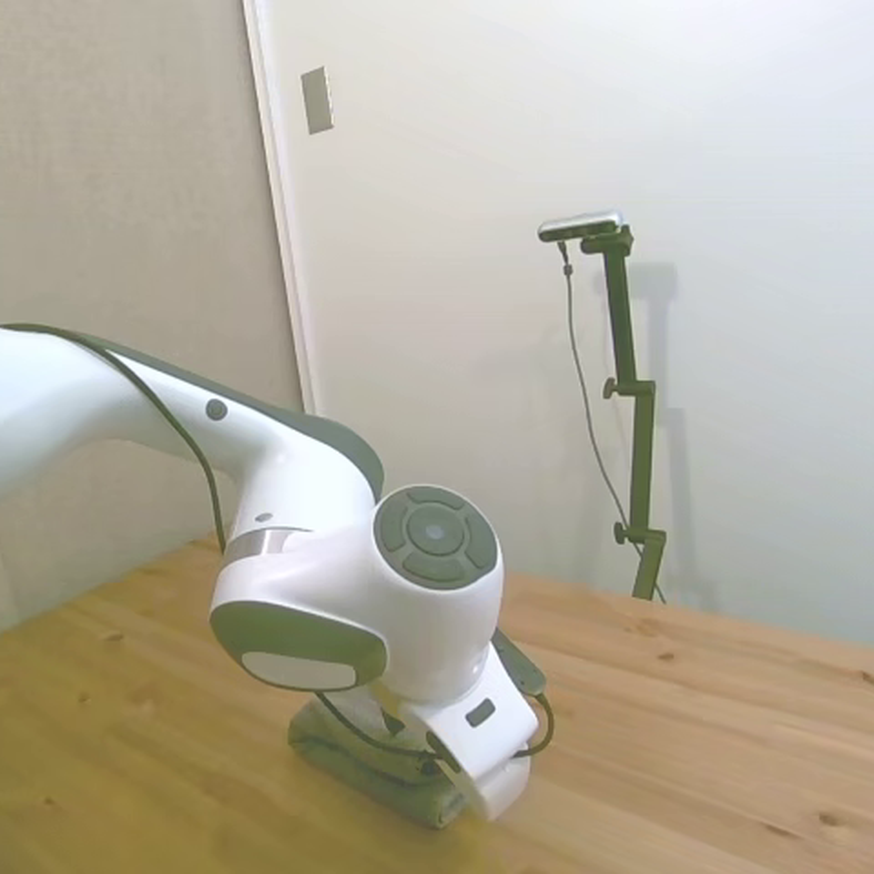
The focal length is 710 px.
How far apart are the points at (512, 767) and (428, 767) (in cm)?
14.5
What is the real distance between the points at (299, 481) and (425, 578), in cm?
11.9
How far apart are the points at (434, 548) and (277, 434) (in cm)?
14.6
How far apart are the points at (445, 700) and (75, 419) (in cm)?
29.0
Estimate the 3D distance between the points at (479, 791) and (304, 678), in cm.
15.3
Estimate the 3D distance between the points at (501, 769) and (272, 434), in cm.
27.4
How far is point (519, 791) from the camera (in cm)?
50.9
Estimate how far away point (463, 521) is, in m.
0.402
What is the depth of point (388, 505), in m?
0.404
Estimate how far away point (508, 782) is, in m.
0.485
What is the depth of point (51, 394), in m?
0.373
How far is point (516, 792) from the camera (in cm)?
50.3
